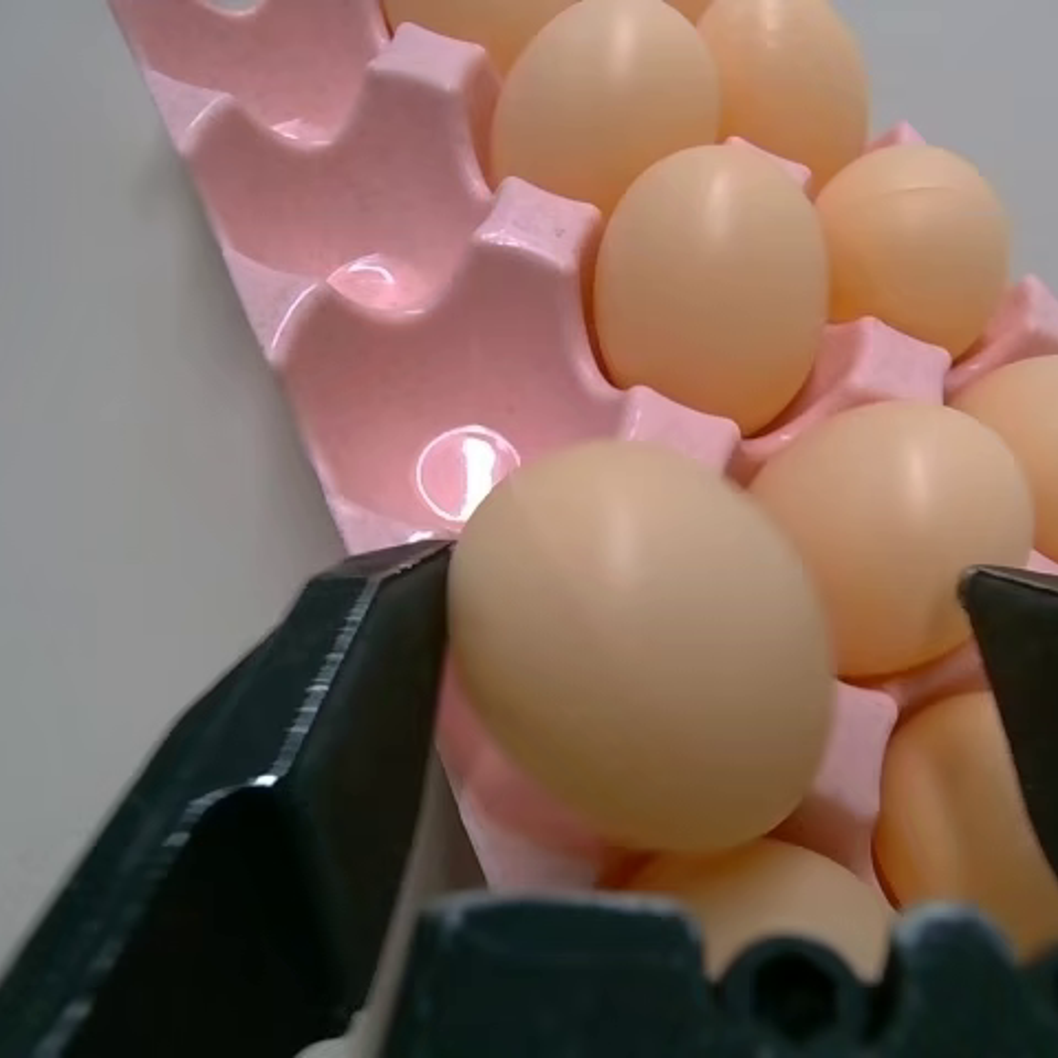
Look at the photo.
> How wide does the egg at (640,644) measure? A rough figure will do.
0.05 m.
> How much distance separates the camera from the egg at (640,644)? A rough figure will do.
0.08 m.
